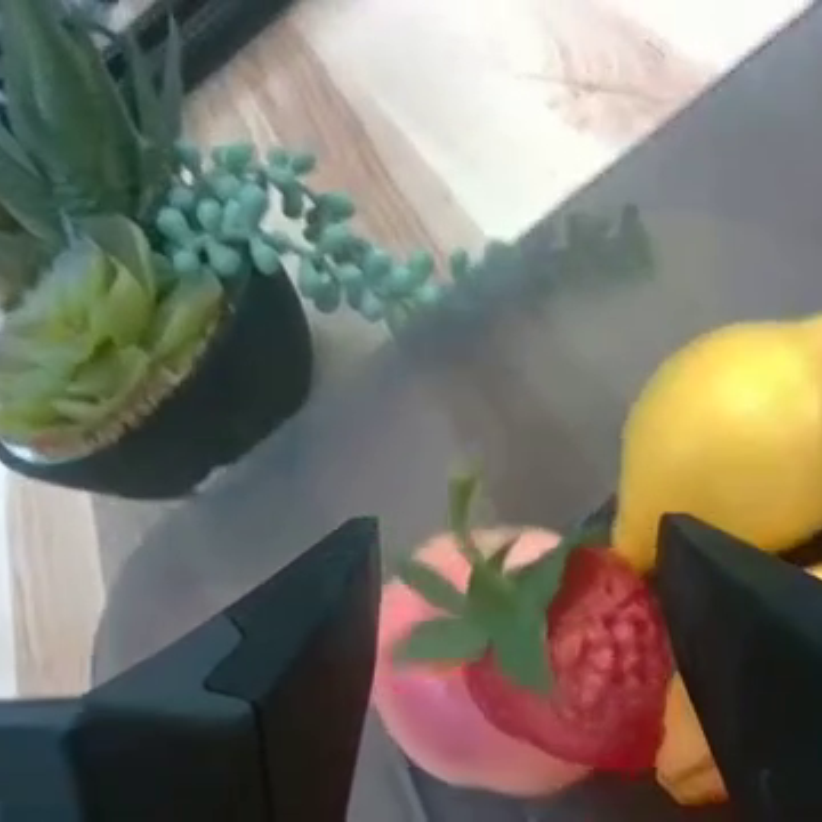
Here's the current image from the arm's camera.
Q1. Give the horizontal offset in the image from the fingertips to the strawberry @ (551,631).
A1. Right by 0.7cm

Q2. Give the horizontal offset in the image from the fingertips to the lemon @ (750,425).
a) right by 4.3cm b) left by 4.3cm
A2. a) right by 4.3cm

Q3. Can you tell how far the strawberry @ (551,631) is from the camera?
a) 8.1cm b) 12.7cm
A3. b) 12.7cm

Q4. State the up/down offset of the lemon @ (750,425) from the gripper's pointing line in the tool frame.
A4. Up by 0.7cm

